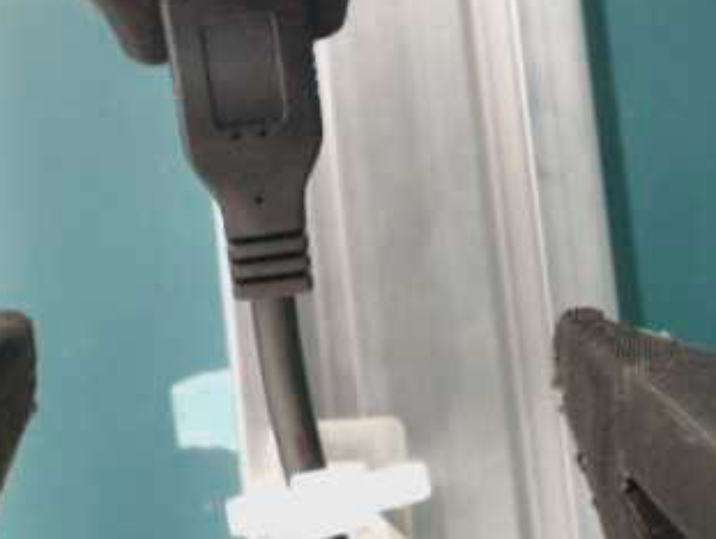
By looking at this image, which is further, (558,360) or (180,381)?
(180,381)

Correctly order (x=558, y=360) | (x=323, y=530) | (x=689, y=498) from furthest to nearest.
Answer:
(x=323, y=530) → (x=558, y=360) → (x=689, y=498)

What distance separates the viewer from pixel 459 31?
235 mm

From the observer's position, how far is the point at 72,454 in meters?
0.251

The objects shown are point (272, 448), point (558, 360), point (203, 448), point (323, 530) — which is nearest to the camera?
point (558, 360)

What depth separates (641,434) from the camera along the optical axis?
0.412ft

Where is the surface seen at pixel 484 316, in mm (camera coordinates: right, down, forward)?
(19, 7, 229)

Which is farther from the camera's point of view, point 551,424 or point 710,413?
point 551,424

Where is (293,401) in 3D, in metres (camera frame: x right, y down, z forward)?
(-0.008, 0.016, 0.181)

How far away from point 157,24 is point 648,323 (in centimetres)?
12.9

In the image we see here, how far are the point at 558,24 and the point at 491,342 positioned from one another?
0.051m

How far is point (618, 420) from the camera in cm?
13.2

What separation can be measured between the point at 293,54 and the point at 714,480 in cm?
6.4

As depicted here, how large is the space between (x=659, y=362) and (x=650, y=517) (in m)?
0.014

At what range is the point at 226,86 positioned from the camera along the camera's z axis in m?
0.149

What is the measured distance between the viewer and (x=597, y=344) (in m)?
0.139

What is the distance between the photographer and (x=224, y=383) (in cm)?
25.3

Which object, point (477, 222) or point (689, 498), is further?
point (477, 222)

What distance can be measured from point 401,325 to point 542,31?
0.168 ft

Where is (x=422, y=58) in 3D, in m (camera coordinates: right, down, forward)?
(0.010, -0.033, 0.234)

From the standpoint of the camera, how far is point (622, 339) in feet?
0.457

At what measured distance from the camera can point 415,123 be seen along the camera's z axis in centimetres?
23.3
